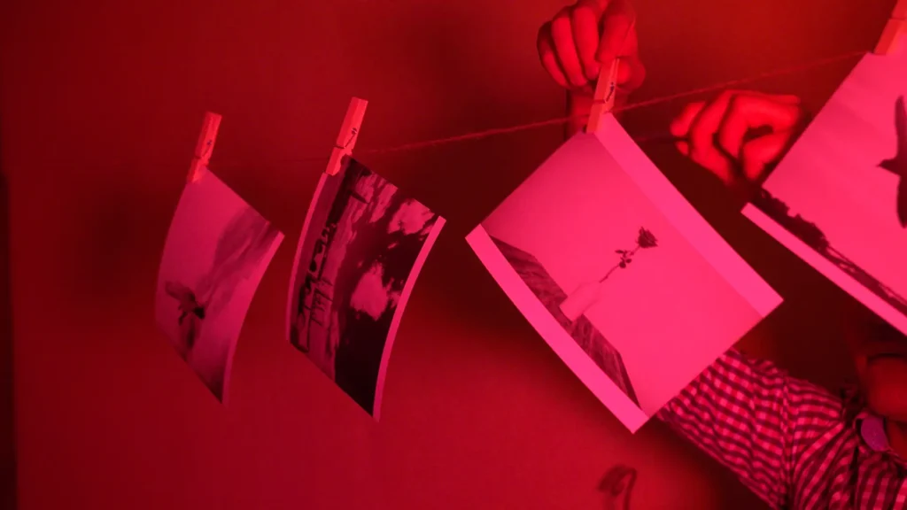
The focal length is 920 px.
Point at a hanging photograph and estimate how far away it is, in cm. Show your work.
Pixel: (619, 274)
Opposite edges: (530, 178), (707, 366)
Span in pixels = √((707 - 530)² + (366 - 178)²) = 258 px
Real span ≈ 20.6 cm
Distance from the camera = focal length · real span / span in pixels = 920 · 20.6 / 258 = 73.5 cm
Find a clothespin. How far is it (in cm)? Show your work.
Pixel: (346, 135)
Opposite edges: (332, 174), (361, 99)
Span in pixels = √((361 - 332)² + (174 - 99)²) = 80 px
Real span ≈ 7.6 cm
Distance from the camera = focal length · real span / span in pixels = 920 · 7.6 / 80 = 87.4 cm
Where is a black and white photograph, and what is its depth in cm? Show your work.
Pixel: (356, 278)
Opposite edges: (342, 389), (371, 171)
Span in pixels = √((371 - 342)² + (389 - 171)²) = 220 px
Real span ≈ 20.6 cm
Distance from the camera = focal length · real span / span in pixels = 920 · 20.6 / 220 = 86.1 cm
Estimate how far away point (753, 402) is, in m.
0.86
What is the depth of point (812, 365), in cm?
94.3
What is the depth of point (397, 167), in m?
1.13
